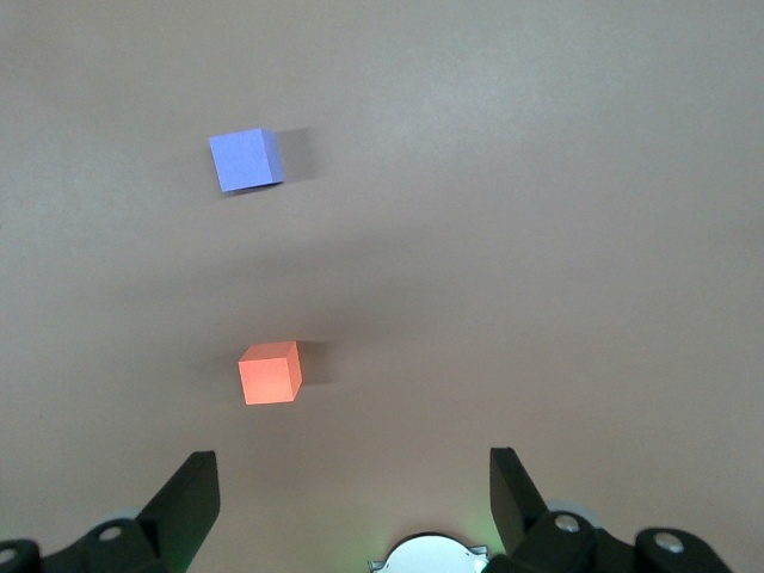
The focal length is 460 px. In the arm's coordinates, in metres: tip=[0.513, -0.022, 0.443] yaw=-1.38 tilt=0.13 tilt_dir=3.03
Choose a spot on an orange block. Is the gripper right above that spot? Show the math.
Orange block: at (269, 367)
Going straight down, the gripper lands at: (386, 251)
Gap right in the image ≈ -0.147 m
Gap up in the image ≈ -0.137 m
Image right, in the arm's axes = (cos(yaw), sin(yaw)) = (cos(-1.38), sin(-1.38)) = (0.190, -0.982)
Image up, in the arm's axes = (-sin(yaw), cos(yaw)) = (0.982, 0.190)
Move = gap right · image right + gap up · image up = -0.147 · (0.190, -0.982) + (-0.137) · (0.982, 0.190) = (-0.162, 0.118) m
New position = tip + move = (0.513, -0.022) + (-0.162, 0.118) = (0.351, 0.096) m
Distance to move = √((-0.162)² + 0.118²) = 0.200 m
Lined up (within 0.02 m)? 0.200 ≥ 0.02, so no
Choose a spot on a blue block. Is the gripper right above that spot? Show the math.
Blue block: at (247, 160)
Going straight down, the gripper lands at: (386, 251)
Gap right in the image ≈ -0.150 m
Gap up in the image ≈ 0.113 m
Image right, in the arm's axes = (cos(yaw), sin(yaw)) = (cos(-1.38), sin(-1.38)) = (0.190, -0.982)
Image up, in the arm's axes = (-sin(yaw), cos(yaw)) = (0.982, 0.190)
Move = gap right · image right + gap up · image up = -0.150 · (0.190, -0.982) + 0.113 · (0.982, 0.190) = (0.082, 0.169) m
New position = tip + move = (0.513, -0.022) + (0.082, 0.169) = (0.595, 0.147) m
Distance to move = √(0.082² + 0.169²) = 0.188 m
Lined up (within 0.02 m)? 0.188 ≥ 0.02, so no
